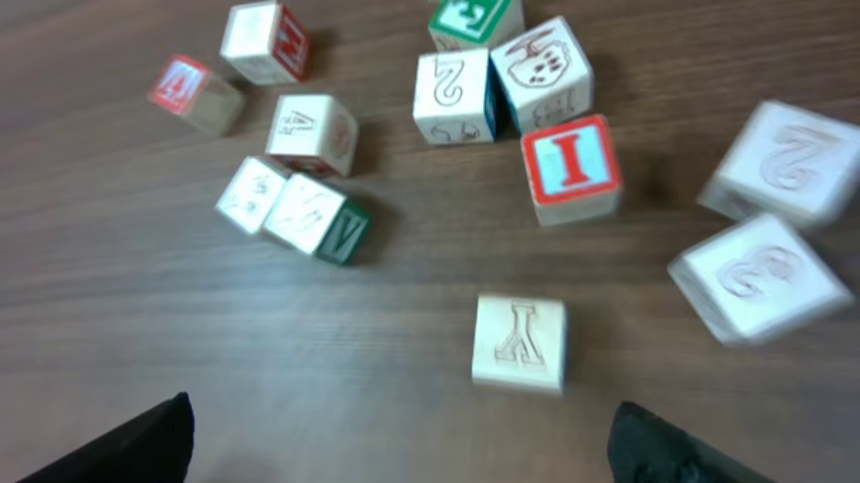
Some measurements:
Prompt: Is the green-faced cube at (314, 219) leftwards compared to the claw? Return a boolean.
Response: True

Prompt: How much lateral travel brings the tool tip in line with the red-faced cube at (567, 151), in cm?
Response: 6.0 cm right

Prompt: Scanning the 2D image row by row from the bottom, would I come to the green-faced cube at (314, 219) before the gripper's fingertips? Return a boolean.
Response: False

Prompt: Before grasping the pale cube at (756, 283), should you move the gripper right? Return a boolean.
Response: True

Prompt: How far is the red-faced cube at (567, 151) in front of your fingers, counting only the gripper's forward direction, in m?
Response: 0.097 m

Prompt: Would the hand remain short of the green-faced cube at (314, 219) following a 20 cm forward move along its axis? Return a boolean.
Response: False

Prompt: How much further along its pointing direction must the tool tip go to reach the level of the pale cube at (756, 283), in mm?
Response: 53 mm

